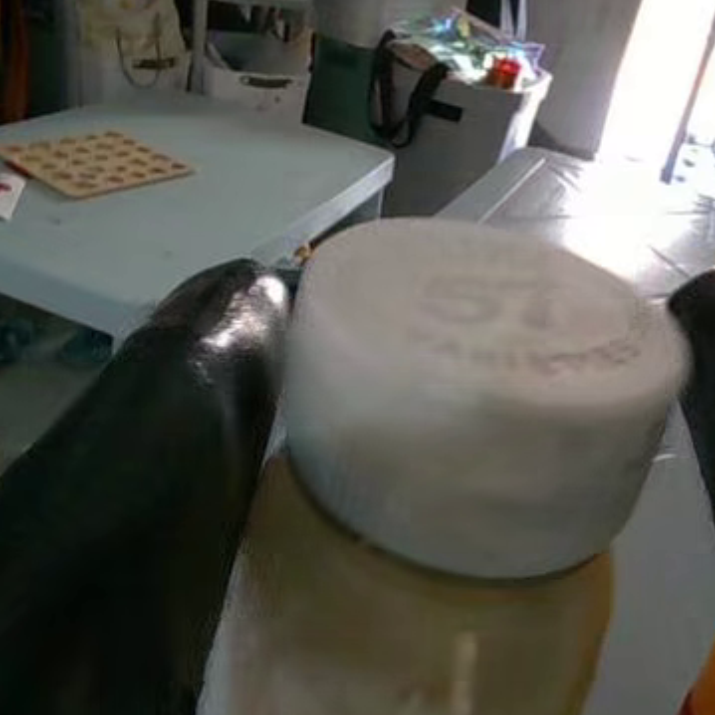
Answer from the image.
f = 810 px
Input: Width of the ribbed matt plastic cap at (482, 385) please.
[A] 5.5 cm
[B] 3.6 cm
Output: B
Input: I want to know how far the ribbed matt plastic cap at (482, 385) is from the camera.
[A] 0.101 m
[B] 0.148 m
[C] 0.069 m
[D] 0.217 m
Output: C
